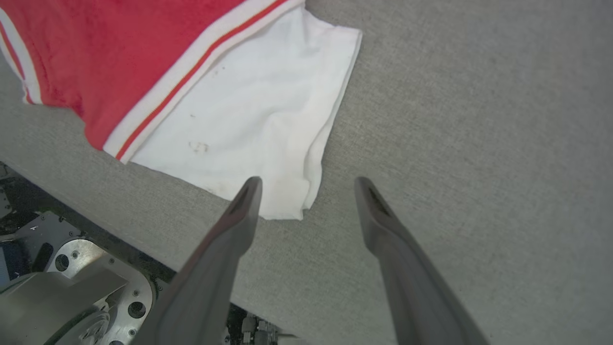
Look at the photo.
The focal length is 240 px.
Input: Compute the depth of point (85,44) in camera coordinates. Round it.
Output: 14 cm
Input: Tell me how far into the scene point (474,150) sits, measured from the camera. Round it.
Output: 16 cm
Input: Not the pixel distance, the real one: how far is point (474,150) from point (221,34)? Round it.
Output: 18 cm
Input: Point (450,40) — depth? Round it.
Output: 15 cm
